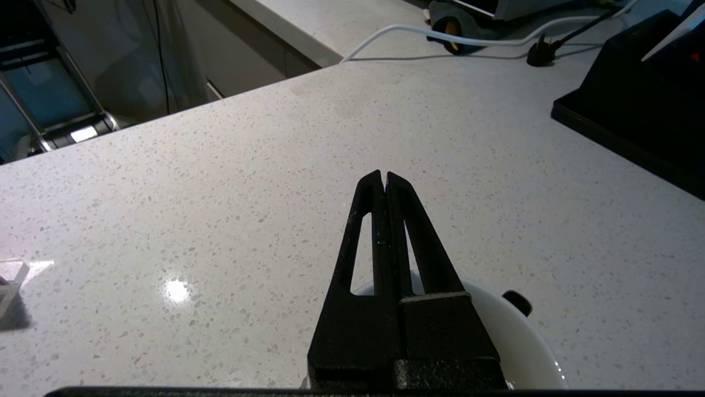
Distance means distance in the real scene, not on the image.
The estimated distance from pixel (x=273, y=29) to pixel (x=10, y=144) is 129.0 centimetres.
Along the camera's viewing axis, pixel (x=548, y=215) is 31.1 centimetres out.
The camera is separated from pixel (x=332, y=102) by 40.7 centimetres.
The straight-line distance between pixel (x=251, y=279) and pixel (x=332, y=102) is 23.4 centimetres.
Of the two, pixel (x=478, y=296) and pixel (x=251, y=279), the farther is pixel (x=251, y=279).
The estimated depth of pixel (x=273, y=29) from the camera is 61.9 centimetres.
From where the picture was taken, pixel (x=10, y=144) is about 128.3 centimetres away.
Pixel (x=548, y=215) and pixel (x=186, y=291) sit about 29.5 centimetres from each other.
